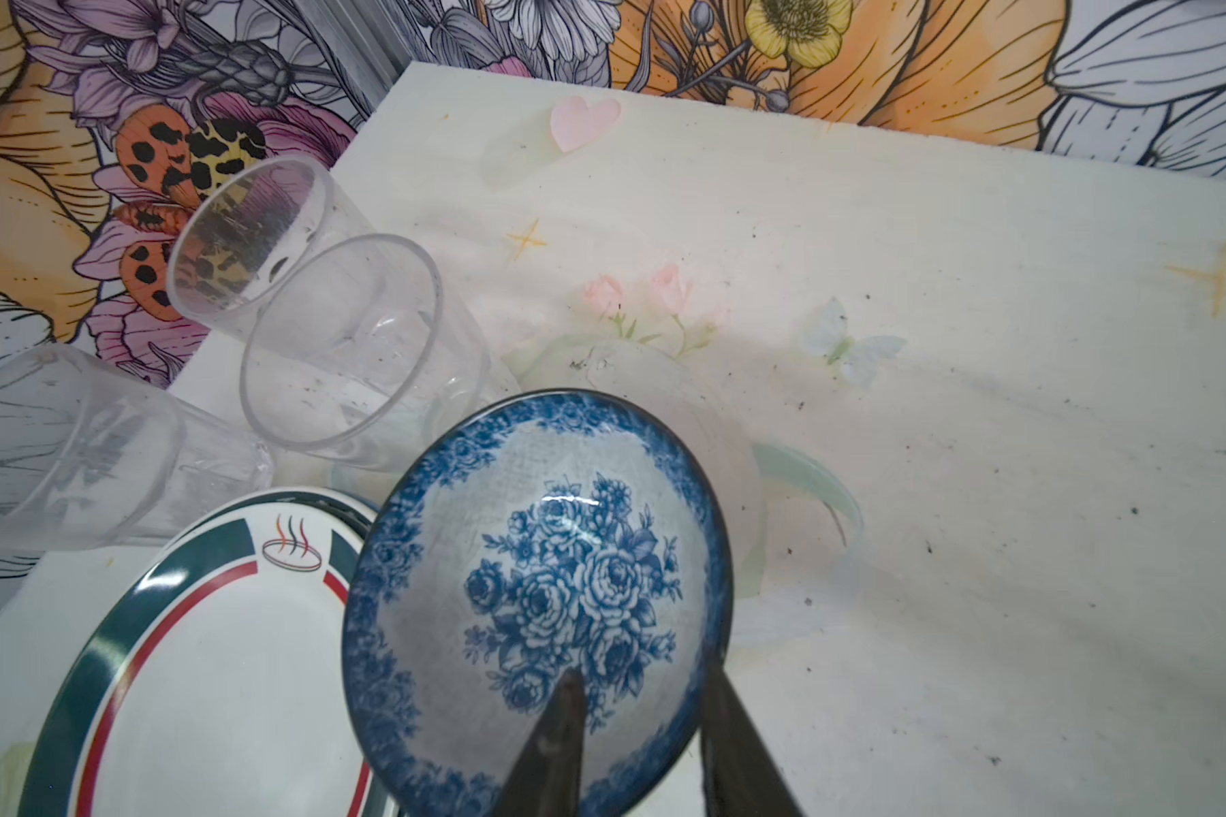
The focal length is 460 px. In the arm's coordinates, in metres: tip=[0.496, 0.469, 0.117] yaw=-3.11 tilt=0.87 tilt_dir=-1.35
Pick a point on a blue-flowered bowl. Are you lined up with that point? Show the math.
Blue-flowered bowl: pixel (547, 557)
Spot straight below the gripper: (672, 674)
Error right in the image: about -0.049 m
Error up in the image: about 0.036 m
Image right, in the arm's axes = (cos(yaw), sin(yaw)) = (cos(-3.11), sin(-3.11)) = (-1.000, -0.032)
Image up, in the arm's axes = (-sin(yaw), cos(yaw)) = (0.032, -1.000)
Move = error right * image right + error up * image up = -0.049 * (-1.000, -0.032) + 0.036 * (0.032, -1.000) = (0.050, -0.034) m
Target = tip + move = (0.496, 0.469) + (0.050, -0.034) = (0.546, 0.435) m
Distance to move = sqrt(0.050^2 + (-0.034)^2) = 0.060 m
Lined up (within 0.02 m)? 0.060 >= 0.02, so no
